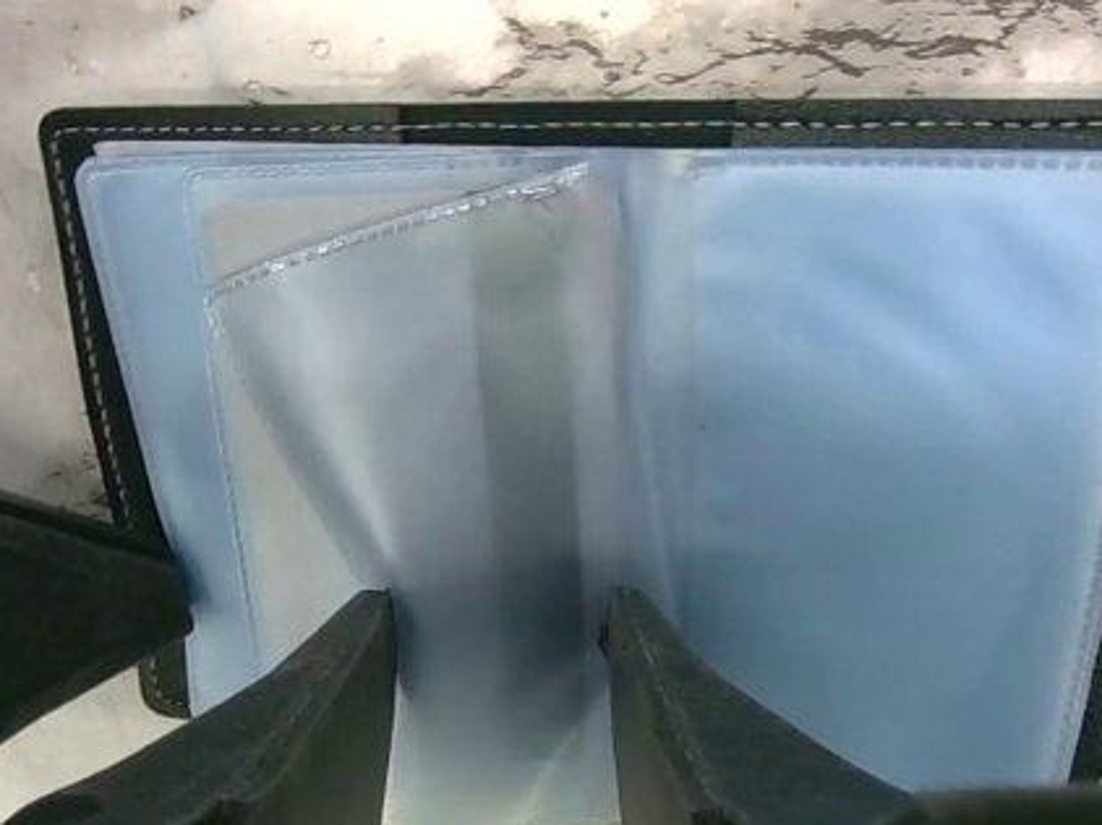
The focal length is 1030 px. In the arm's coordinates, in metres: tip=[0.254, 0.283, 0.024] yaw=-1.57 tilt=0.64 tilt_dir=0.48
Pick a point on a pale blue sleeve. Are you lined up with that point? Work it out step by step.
Pale blue sleeve: pixel (487, 411)
Spot straight below the gripper: (503, 616)
Offset right in the picture ≈ 0.000 m
Offset up in the picture ≈ 0.031 m
Picture right, in the arm's axes = (cos(yaw), sin(yaw)) = (cos(-1.57), sin(-1.57)) = (0.001, -1.000)
Picture up, in the arm's axes = (-sin(yaw), cos(yaw)) = (1.000, 0.001)
Move = offset right × picture right + offset up × picture up = 0.000 × (0.001, -1.000) + 0.031 × (1.000, 0.001) = (0.031, 0.000) m
New position = tip + move = (0.254, 0.283) + (0.031, 0.000) = (0.285, 0.283) m
Length of the move = √(0.031² + 0.000²) = 0.031 m
Lined up (within 0.02 m)? 0.031 ≥ 0.02, so no
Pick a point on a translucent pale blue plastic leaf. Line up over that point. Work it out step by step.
Translucent pale blue plastic leaf: pixel (487, 502)
Spot straight below the gripper: (503, 616)
Offset right in the picture ≈ 0.000 m
Offset up in the picture ≈ 0.018 m
Picture right, in the arm's axes = (cos(yaw), sin(yaw)) = (cos(-1.57), sin(-1.57)) = (0.001, -1.000)
Picture up, in the arm's axes = (-sin(yaw), cos(yaw)) = (1.000, 0.001)
Move = offset right × picture right + offset up × picture up = 0.000 × (0.001, -1.000) + 0.018 × (1.000, 0.001) = (0.018, 0.000) m
New position = tip + move = (0.254, 0.283) + (0.018, 0.000) = (0.272, 0.283) m
Length of the move = √(0.018² + 0.000²) = 0.018 m
Already lined up (within 0.02 m)? 0.018 < 0.02, so yes
